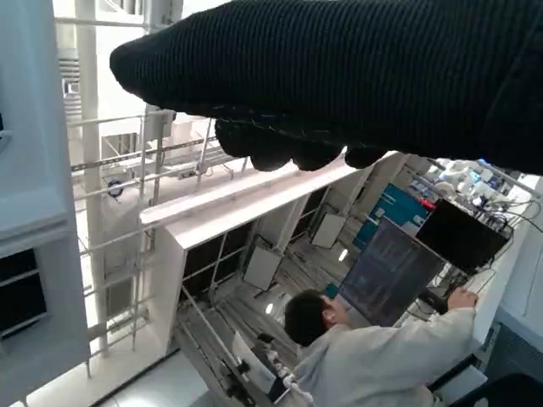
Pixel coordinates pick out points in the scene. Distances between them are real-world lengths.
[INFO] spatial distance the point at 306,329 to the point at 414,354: 40 centimetres
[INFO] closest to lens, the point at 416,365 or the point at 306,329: the point at 416,365
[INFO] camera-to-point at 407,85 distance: 6 centimetres
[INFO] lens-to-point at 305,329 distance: 115 centimetres
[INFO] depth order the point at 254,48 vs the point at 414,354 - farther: the point at 414,354
